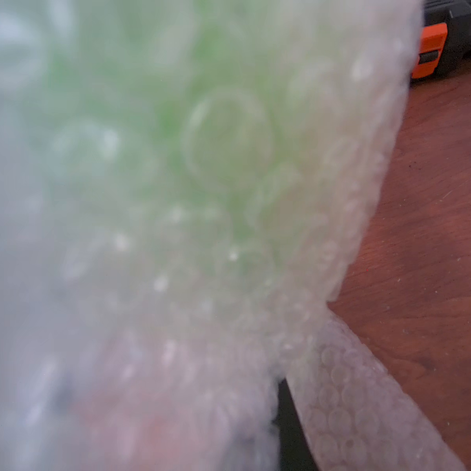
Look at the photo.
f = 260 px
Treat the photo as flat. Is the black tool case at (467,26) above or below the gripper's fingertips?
above
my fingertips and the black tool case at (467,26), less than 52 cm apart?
yes
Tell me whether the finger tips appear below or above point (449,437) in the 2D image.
above
